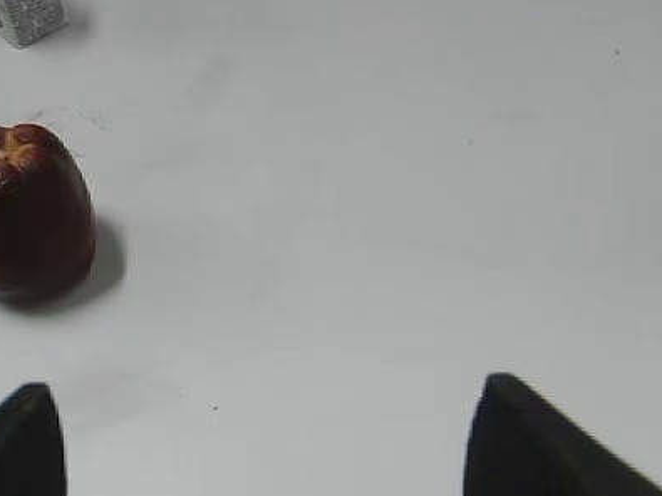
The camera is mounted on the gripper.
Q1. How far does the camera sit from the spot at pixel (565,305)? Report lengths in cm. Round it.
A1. Somewhere near 42cm.

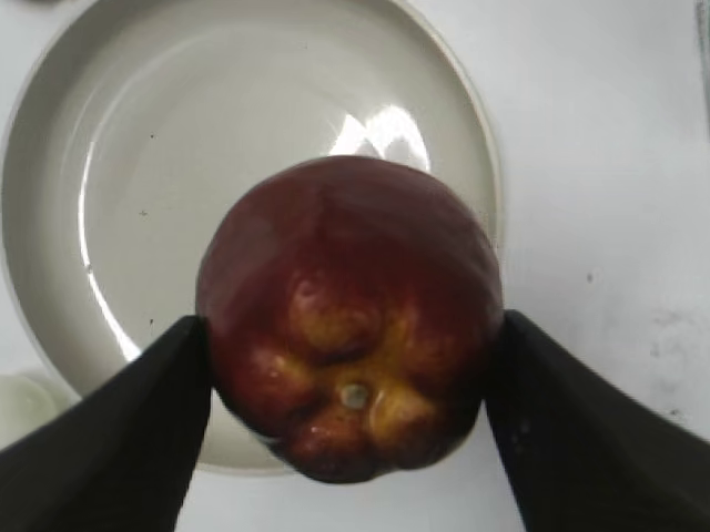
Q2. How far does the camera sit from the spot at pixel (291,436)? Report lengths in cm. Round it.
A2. Somewhere near 10cm.

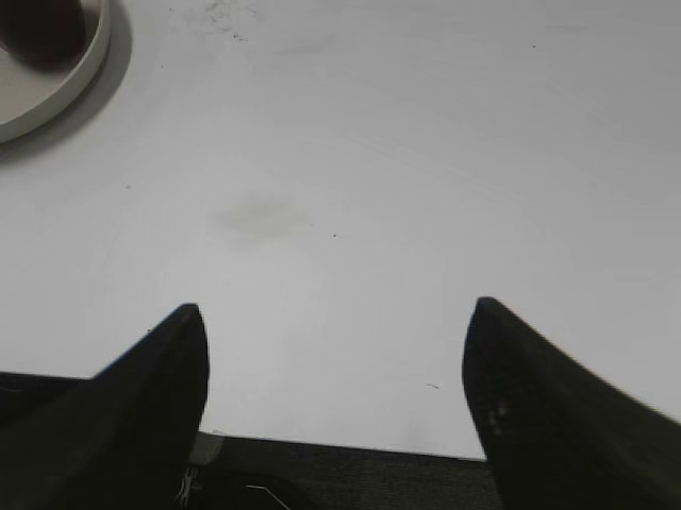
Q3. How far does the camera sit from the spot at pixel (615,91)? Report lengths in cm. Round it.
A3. Somewhere near 38cm.

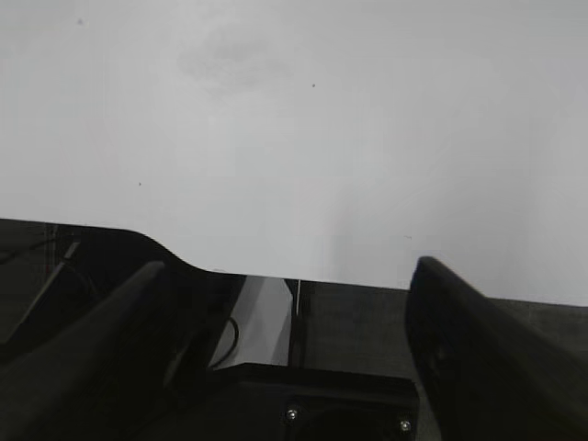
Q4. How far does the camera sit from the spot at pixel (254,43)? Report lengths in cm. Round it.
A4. Somewhere near 30cm.

